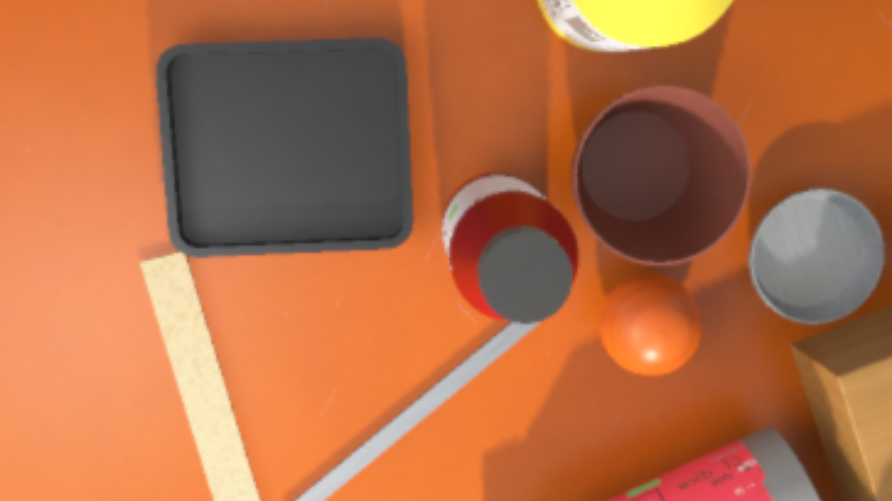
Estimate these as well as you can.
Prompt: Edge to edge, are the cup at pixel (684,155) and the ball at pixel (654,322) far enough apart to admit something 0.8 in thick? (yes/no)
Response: No.

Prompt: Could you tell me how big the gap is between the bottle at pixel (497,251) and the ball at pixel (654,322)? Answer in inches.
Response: Approx. 1.2 in.

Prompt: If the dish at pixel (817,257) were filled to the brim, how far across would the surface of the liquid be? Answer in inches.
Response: Approx. 2.2 in.

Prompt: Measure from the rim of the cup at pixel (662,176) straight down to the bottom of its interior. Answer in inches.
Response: Approx. 1.9 in.

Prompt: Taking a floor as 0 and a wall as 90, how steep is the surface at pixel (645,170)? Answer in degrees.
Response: Approx. 0°.

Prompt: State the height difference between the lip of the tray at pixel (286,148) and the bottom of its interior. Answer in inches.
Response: Approx. 0.3 in.

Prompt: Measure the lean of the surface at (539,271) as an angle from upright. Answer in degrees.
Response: Approx. 90°.

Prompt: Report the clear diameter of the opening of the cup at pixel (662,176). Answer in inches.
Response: Approx. 2.6 in.

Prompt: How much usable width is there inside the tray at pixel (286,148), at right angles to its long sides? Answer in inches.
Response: Approx. 3.1 in.

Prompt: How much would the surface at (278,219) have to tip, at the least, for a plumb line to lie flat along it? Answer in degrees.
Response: Approx. 90°.

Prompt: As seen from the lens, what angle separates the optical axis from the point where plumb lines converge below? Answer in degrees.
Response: Approx. 9°.

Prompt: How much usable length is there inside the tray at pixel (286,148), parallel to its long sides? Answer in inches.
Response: Approx. 3.7 in.

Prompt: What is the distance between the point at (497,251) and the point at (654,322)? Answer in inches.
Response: Approx. 4.6 in.

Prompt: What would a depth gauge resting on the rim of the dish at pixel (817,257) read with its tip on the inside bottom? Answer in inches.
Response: Approx. 0.5 in.

